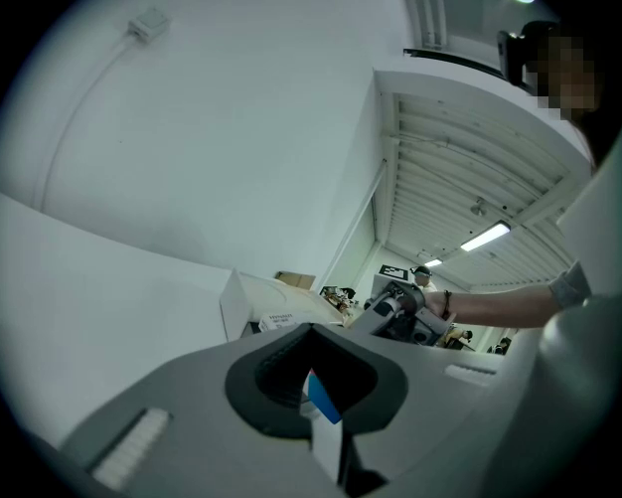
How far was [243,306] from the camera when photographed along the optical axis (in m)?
0.198

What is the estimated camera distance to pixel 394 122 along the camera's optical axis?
1139 millimetres

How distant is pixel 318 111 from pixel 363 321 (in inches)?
35.27

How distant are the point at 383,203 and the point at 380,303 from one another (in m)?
3.024

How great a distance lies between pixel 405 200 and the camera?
2.538 meters

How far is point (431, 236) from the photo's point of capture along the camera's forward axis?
3023 millimetres

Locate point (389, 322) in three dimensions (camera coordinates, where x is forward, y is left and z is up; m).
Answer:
(0.193, -0.116, -0.108)

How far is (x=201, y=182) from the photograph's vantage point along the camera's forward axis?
39.7 cm

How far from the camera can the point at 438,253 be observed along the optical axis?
3.550 meters

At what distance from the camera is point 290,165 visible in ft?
2.152

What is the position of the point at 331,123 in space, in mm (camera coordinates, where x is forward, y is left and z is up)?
(710, -118, 722)

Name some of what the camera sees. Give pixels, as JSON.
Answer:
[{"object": "package", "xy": [322, 399]}]

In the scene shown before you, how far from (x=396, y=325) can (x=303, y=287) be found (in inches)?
47.27

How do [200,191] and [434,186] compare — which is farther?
[434,186]

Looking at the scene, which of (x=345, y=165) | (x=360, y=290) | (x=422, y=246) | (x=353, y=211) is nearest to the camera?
(x=345, y=165)

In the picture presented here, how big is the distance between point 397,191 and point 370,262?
297.2 centimetres

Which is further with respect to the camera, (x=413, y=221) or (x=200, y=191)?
(x=413, y=221)

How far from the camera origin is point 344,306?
2.070 meters
